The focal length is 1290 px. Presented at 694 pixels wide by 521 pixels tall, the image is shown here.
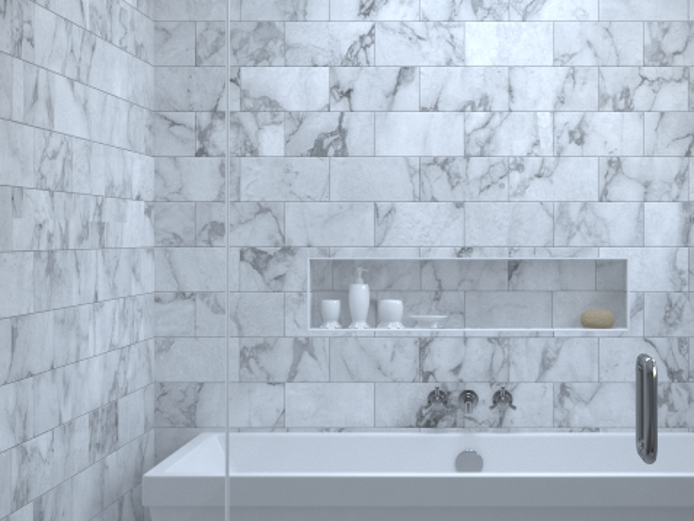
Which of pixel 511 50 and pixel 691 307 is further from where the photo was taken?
pixel 511 50

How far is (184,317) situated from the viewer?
6.57 m

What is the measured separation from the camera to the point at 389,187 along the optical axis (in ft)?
21.8

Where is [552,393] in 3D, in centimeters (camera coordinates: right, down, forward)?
(98, 64, 614)

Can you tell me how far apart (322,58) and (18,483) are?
286 centimetres

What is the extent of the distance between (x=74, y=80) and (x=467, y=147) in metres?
1.98

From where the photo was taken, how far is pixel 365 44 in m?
7.00

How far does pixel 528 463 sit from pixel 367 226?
1463 millimetres

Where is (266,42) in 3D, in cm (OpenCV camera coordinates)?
(-43, -119, 709)

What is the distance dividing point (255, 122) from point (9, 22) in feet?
4.51

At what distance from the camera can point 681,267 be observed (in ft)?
21.0

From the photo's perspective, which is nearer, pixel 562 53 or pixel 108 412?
pixel 108 412

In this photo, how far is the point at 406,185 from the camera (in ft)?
21.8

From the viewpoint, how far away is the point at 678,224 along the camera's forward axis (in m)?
6.47

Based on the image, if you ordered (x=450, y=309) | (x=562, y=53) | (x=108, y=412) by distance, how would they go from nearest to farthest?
1. (x=108, y=412)
2. (x=450, y=309)
3. (x=562, y=53)

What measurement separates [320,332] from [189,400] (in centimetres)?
72

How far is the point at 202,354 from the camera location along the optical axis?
647cm

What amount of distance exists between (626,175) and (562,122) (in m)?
0.44

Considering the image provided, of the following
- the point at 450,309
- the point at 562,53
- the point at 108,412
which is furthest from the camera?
the point at 562,53

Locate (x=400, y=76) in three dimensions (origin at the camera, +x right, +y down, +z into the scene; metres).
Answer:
(0.29, -0.99, 6.90)

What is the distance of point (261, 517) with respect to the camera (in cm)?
540

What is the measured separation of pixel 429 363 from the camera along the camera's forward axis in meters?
6.24

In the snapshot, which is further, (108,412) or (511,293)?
(511,293)
